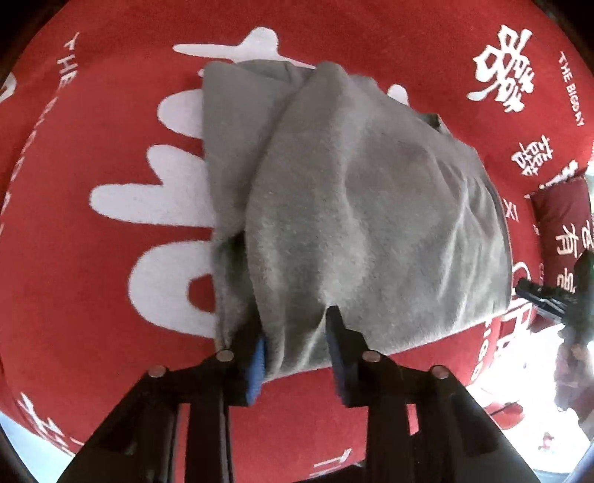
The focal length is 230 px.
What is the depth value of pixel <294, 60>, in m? 0.195 m from the camera.
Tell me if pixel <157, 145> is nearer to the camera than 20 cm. yep
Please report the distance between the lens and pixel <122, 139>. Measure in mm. 120 mm.
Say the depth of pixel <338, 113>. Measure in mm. I'd say 139 mm.
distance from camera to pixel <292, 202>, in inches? Roughly 4.6 in.
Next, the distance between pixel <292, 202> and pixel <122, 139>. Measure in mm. It's about 144 mm.
